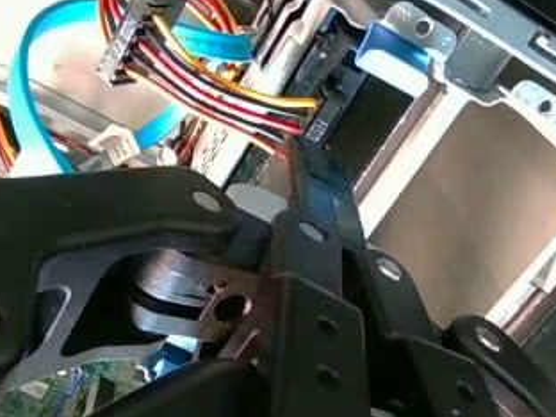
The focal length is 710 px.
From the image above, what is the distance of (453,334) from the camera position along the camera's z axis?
0.385ft

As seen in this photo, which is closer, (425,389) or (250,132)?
(425,389)

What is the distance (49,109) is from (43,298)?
24.7 cm

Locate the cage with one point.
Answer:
(471, 41)

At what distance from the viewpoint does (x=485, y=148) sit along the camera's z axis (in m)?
0.269

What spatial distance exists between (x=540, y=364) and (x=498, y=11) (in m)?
0.089

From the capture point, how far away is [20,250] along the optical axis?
0.271ft

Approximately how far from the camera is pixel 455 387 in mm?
94

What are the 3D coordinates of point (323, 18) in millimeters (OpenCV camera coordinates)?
(11, -45, 171)

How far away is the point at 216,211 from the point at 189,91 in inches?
2.08

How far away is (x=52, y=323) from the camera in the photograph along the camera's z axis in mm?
94

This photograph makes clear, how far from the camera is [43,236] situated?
8.7cm

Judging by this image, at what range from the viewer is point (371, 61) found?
0.156m

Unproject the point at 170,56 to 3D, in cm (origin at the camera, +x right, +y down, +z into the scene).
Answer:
(-2.4, -3.4, 16.0)

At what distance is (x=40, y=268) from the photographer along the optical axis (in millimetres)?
84

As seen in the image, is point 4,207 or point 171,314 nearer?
point 4,207

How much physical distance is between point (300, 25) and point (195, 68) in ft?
0.124

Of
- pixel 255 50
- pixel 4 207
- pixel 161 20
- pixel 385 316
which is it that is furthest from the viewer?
pixel 255 50

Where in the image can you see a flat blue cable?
(20, 88)
